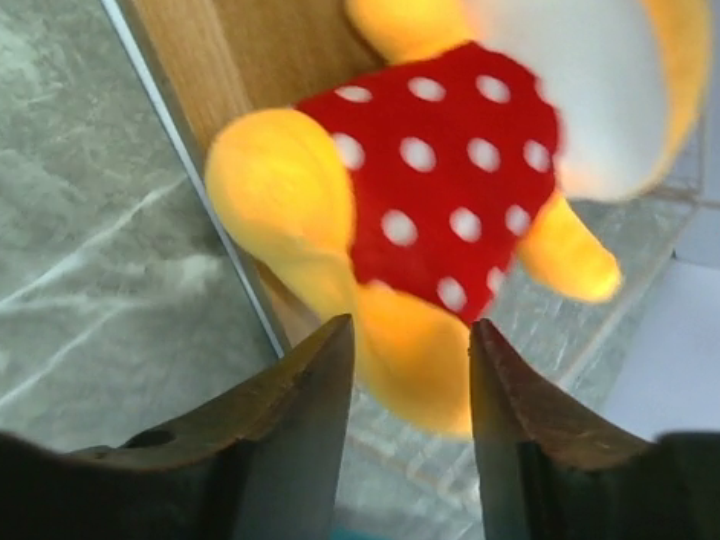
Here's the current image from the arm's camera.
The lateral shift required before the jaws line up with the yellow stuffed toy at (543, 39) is 1.5 inches to the right.
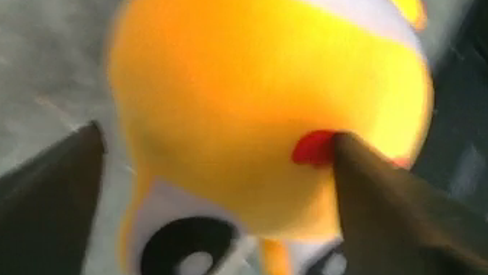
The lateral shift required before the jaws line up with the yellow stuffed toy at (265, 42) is 0.5 inches to the right.
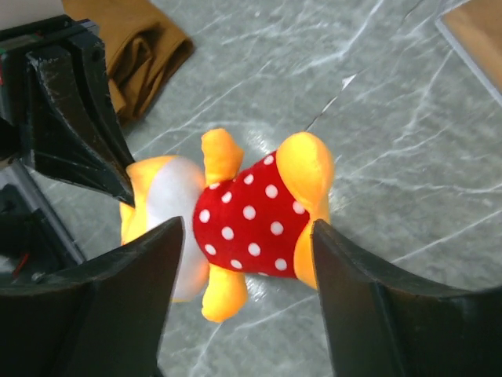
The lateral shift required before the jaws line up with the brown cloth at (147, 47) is 6.0 inches to the left.
